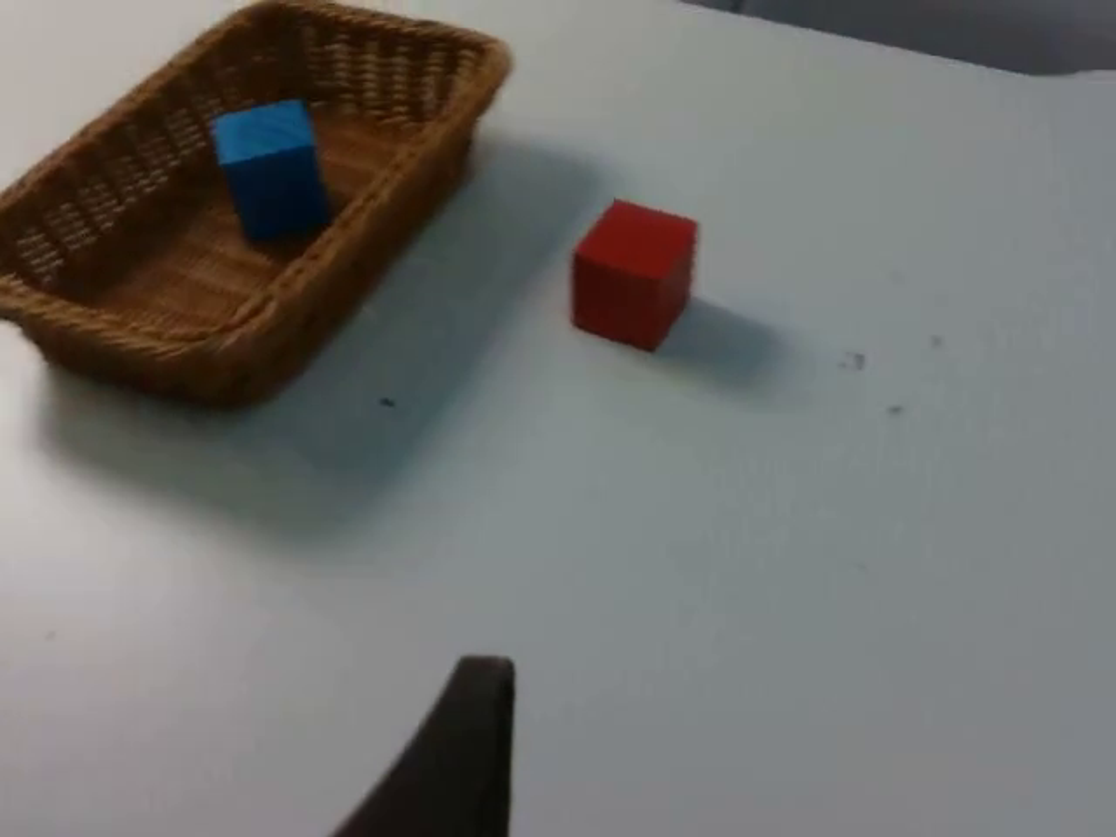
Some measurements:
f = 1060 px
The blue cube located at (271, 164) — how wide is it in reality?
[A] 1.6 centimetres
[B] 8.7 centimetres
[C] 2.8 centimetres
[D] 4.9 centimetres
[D] 4.9 centimetres
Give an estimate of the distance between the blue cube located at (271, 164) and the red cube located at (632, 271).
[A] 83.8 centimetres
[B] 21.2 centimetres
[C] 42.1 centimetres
[B] 21.2 centimetres
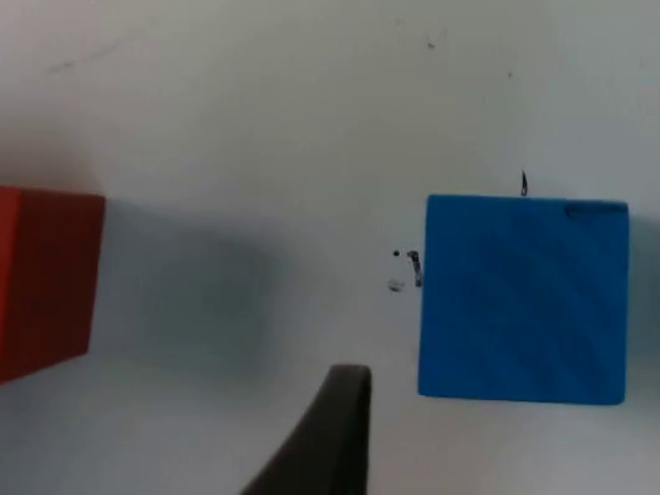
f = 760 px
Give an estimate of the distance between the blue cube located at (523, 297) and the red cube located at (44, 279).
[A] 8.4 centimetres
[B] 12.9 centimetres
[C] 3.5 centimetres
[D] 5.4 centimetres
[B] 12.9 centimetres
